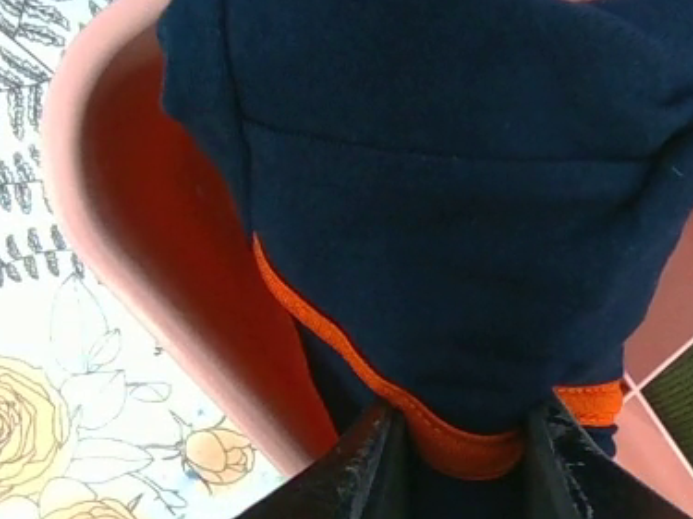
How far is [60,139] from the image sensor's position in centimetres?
12.6

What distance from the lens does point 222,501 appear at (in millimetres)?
225

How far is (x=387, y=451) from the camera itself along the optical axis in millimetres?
110

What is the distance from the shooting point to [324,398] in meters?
0.141

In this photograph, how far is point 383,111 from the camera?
0.106 m

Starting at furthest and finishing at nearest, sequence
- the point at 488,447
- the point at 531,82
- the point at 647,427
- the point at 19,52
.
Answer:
the point at 19,52
the point at 647,427
the point at 488,447
the point at 531,82

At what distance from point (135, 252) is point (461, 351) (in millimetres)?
52

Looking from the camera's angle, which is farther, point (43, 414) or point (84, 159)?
point (43, 414)

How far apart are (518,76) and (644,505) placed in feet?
0.179

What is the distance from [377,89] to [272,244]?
2.9 centimetres

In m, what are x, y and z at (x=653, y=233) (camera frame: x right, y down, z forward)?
(0.043, -0.004, 0.108)

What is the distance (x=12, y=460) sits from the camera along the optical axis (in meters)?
0.215

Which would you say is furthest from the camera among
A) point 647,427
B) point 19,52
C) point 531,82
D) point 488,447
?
point 19,52

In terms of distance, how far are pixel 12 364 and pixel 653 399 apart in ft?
0.531

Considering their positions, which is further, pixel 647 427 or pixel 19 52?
pixel 19 52

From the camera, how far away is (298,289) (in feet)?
0.404

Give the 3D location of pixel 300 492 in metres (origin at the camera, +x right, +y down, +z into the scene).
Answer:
(-0.005, 0.027, 0.094)

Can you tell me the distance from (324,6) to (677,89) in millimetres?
47

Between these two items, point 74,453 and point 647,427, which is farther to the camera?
point 74,453

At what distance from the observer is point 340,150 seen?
0.356 feet

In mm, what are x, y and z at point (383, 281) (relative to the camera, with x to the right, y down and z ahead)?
(6, 3, 115)

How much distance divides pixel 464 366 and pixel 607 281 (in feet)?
0.081

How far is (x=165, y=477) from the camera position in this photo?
0.727 ft
